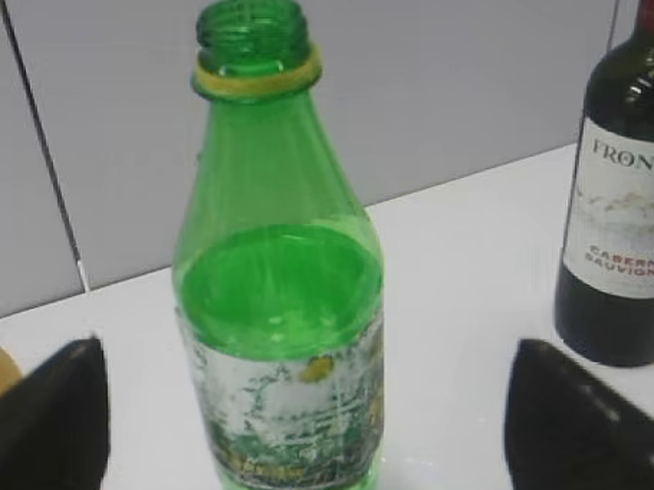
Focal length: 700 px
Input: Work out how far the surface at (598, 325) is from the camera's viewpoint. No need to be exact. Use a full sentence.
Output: In this image, the depth of the surface at (598, 325) is roughly 35cm.
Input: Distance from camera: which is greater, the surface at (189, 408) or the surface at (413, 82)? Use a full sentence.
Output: Comparing the surface at (189, 408) with the surface at (413, 82), the object at greater depth is the surface at (413, 82).
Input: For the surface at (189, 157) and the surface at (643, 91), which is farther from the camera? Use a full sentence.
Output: When the surface at (189, 157) and the surface at (643, 91) are compared by camera distance, the farther is the surface at (189, 157).
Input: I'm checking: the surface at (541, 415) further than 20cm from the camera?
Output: no
